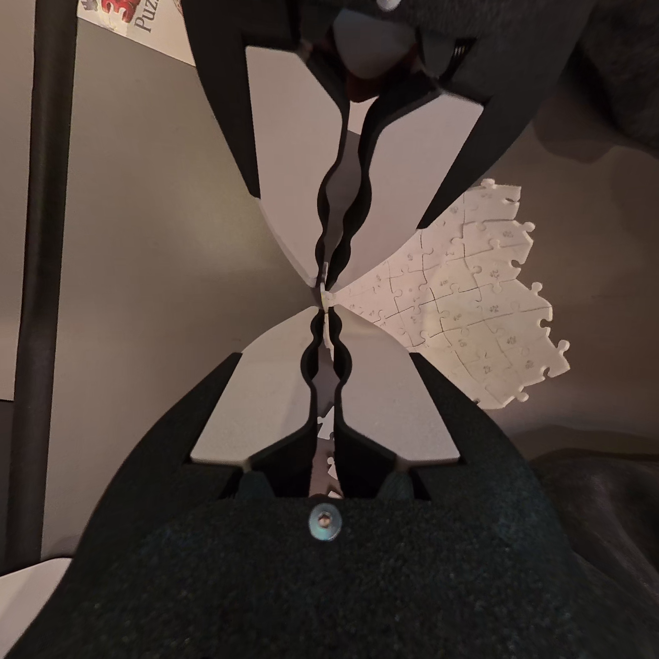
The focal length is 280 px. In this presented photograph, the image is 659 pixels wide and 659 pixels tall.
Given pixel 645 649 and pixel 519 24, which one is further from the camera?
pixel 645 649

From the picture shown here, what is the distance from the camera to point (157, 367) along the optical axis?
0.20 m

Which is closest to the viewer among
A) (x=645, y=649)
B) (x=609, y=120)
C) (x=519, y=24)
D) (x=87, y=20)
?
(x=519, y=24)

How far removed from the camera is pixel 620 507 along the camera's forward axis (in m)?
0.19

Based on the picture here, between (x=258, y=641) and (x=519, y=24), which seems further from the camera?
(x=519, y=24)

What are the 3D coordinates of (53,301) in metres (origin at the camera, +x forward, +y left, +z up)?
(0.191, 0.191, 0.020)

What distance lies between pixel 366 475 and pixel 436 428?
0.02 meters

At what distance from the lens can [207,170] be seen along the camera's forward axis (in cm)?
19.1

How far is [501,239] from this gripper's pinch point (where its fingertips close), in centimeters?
11.0

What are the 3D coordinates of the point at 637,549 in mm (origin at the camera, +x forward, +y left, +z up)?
(177, -198, -141)

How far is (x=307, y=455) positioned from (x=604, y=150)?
0.31m

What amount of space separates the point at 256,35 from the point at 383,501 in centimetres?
10.7

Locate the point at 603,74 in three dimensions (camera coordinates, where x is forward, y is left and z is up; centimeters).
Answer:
(18.6, -18.5, 17.1)

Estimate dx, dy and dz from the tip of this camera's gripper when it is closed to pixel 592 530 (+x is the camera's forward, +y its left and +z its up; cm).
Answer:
(3.3, -16.9, -13.8)

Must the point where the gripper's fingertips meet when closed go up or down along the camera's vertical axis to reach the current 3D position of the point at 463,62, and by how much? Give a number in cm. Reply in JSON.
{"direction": "up", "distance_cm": 5.5}

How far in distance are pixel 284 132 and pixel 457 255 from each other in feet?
0.44

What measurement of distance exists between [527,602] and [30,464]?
0.30 meters

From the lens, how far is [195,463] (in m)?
0.06

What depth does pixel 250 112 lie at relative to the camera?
7.8 centimetres

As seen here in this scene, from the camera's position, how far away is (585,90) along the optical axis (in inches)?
8.19

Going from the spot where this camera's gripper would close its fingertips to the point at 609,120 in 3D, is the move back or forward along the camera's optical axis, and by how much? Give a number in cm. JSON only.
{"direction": "forward", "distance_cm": 6.9}

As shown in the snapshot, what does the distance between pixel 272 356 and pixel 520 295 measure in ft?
0.51

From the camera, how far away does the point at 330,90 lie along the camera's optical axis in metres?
0.07

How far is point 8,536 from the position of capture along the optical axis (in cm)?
20.7

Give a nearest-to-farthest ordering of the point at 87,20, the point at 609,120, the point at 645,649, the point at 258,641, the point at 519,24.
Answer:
the point at 258,641 < the point at 519,24 < the point at 645,649 < the point at 87,20 < the point at 609,120

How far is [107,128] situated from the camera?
18.2 centimetres

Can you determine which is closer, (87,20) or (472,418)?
(472,418)
